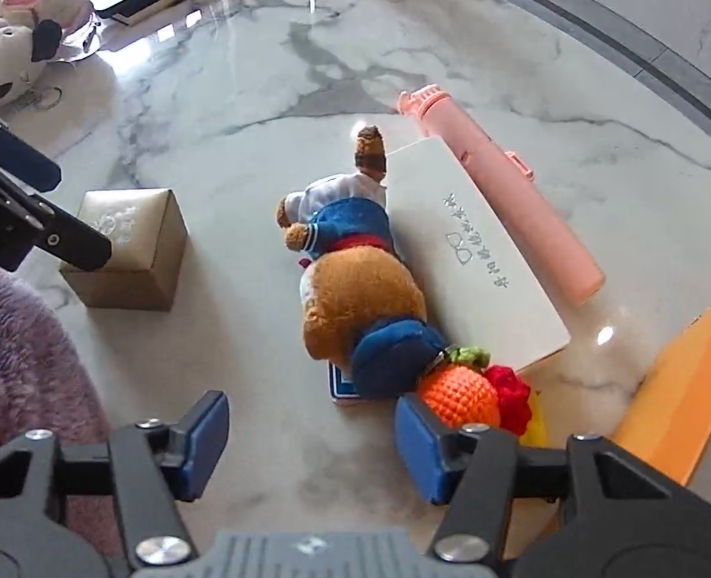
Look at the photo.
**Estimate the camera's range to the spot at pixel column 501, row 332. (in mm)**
about 246 mm

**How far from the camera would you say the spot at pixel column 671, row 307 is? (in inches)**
about 11.8 in

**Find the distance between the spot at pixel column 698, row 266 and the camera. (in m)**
about 0.318 m

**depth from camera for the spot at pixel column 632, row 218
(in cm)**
about 33.6 cm

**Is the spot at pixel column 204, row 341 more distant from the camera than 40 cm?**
no

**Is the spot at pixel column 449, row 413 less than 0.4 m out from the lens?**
yes

